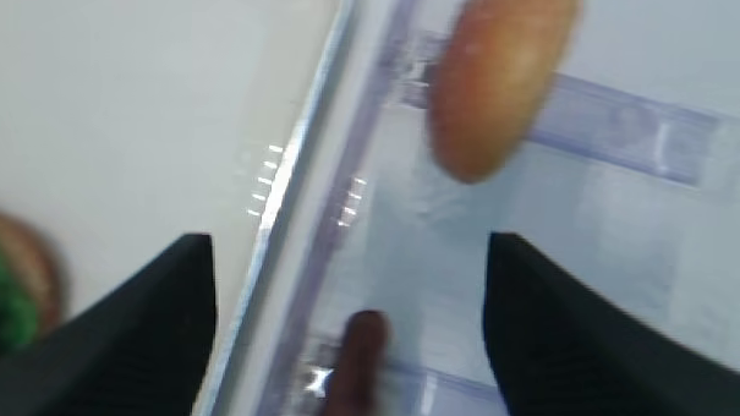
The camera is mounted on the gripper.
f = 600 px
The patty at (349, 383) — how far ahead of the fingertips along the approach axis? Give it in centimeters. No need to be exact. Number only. 9
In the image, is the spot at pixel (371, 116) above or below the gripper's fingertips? above
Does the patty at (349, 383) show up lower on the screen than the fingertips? yes
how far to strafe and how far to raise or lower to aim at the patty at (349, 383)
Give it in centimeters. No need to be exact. left 0 / down 11
